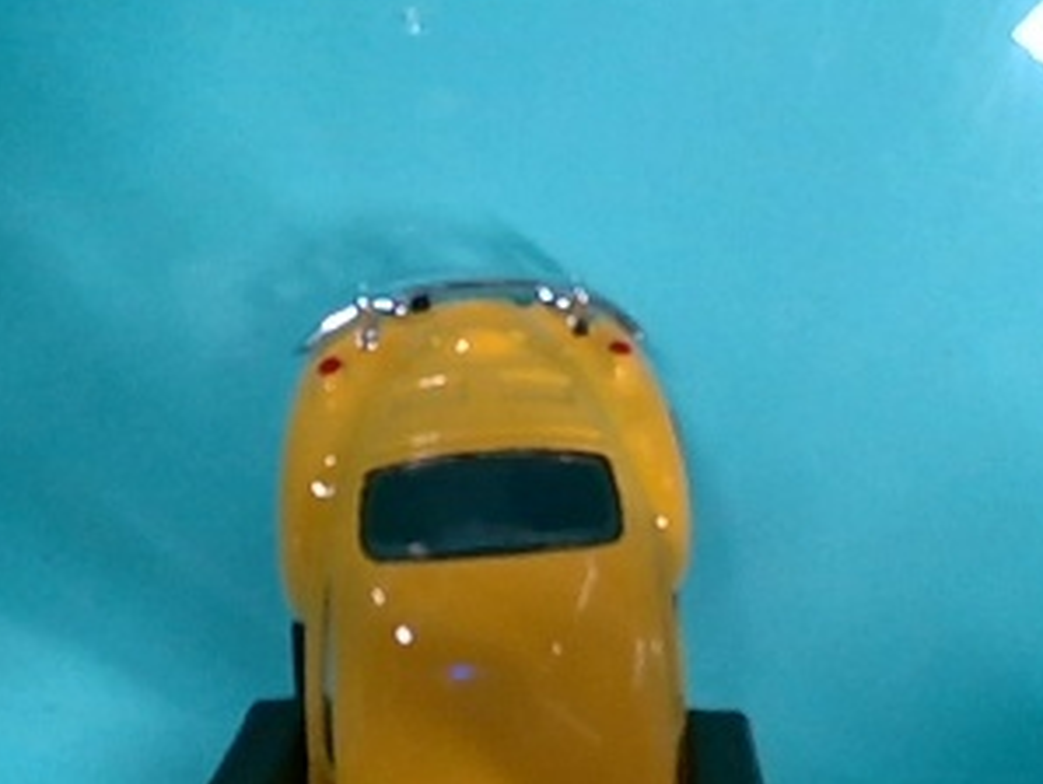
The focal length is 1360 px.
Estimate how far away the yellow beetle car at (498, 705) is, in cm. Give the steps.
Real span: about 3.9 cm
Edge pixels: (306, 710), (684, 701)
Span in the image = sqrt((684 - 306)^2 + (710 - 701)^2) = 378 px
Depth = focal length * real span / span in the image = 1360 * 3.9 / 378 = 14.0 cm
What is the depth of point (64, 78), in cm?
16.1
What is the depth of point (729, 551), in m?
0.183
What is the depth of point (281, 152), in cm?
16.5
